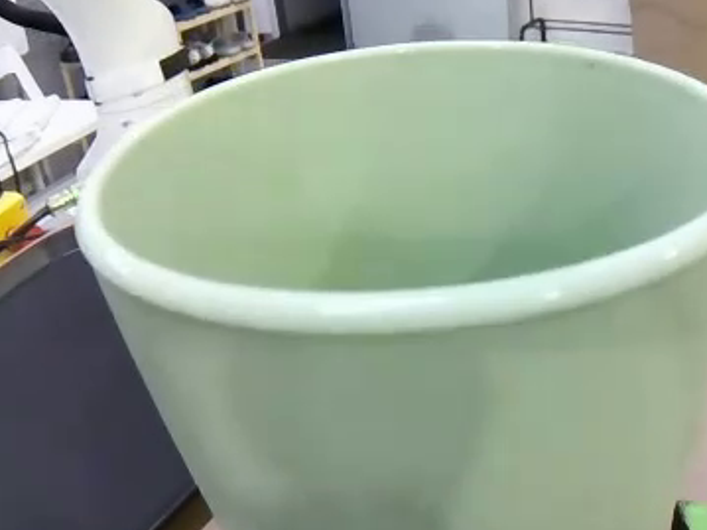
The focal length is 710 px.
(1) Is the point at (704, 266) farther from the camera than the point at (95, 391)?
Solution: No.
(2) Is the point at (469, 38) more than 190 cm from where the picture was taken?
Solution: Yes.
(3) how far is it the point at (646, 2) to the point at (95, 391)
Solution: 36.1 cm
